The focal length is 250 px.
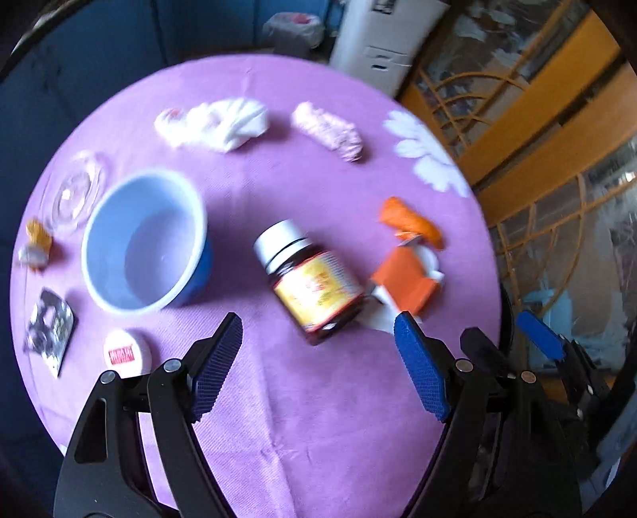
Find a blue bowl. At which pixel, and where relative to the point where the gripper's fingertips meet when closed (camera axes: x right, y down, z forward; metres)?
(145, 241), offset (-0.124, -0.045, 0.016)

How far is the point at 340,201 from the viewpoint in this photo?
0.186 meters

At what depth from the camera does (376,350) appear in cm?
16.0

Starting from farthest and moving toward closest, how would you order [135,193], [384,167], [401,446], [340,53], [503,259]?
[340,53], [503,259], [384,167], [401,446], [135,193]

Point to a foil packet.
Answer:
(50, 329)

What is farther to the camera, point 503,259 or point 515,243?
point 503,259

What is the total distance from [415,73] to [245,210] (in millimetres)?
1212

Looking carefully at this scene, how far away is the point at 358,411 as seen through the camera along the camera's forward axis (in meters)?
0.147

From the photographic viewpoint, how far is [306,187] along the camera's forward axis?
18.5cm

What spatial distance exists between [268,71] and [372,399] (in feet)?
1.105

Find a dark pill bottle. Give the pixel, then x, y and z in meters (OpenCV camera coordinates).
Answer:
(311, 285), at (-0.003, 0.014, 0.122)

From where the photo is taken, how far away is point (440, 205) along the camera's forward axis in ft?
0.669

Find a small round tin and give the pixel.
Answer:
(126, 353)

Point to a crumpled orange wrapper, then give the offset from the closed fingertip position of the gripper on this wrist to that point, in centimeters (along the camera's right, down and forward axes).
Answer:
(410,219), offset (6.8, -6.2, 3.9)

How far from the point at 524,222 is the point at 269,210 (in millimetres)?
746

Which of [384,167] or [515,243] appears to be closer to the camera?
[384,167]

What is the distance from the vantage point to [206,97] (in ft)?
0.646

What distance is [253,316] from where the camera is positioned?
15.3cm

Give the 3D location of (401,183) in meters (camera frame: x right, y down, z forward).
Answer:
(0.074, -0.064, 0.202)

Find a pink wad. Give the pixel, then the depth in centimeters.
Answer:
[329, 130], 18.3 centimeters

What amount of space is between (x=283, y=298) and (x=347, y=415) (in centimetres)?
9.8

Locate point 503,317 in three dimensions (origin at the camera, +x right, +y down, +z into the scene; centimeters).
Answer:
(35.1, 11.6, 35.7)

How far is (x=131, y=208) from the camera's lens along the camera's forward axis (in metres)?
0.124
